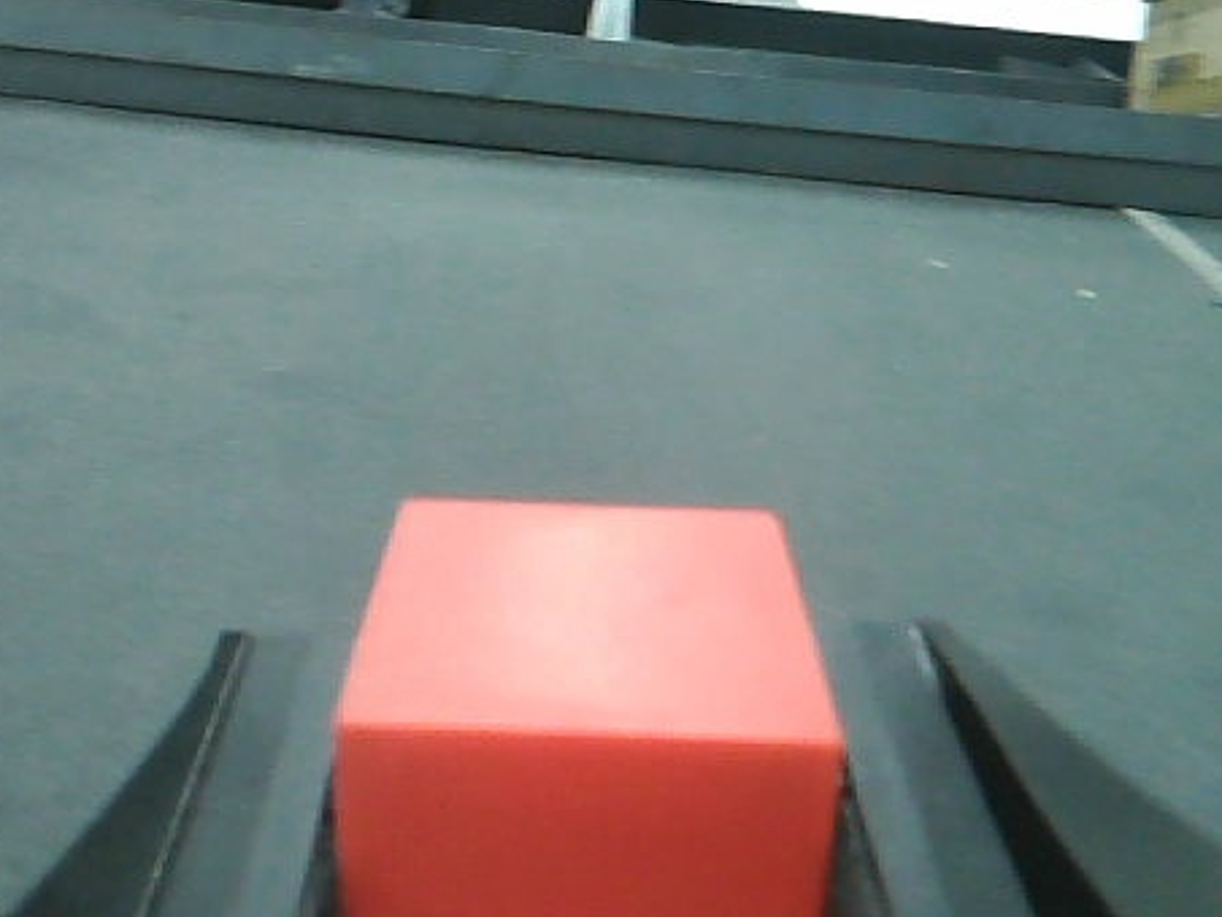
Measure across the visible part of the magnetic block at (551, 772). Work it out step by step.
Actual size ≈ 3.8 cm
Edges: (333, 772), (842, 772)
Apparent size = 842 - 333 = 509 px
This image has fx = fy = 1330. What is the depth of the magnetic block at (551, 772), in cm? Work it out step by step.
Distance from the camera = focal length * actual size / apparent size = 1330 * 3.8 / 509 = 9.9 cm
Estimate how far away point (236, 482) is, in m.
0.573
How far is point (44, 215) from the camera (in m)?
0.837
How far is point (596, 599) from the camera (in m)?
0.109
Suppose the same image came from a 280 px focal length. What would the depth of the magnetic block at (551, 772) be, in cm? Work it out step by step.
Distance from the camera = focal length * actual size / apparent size = 280 * 3.8 / 509 = 2.1 cm
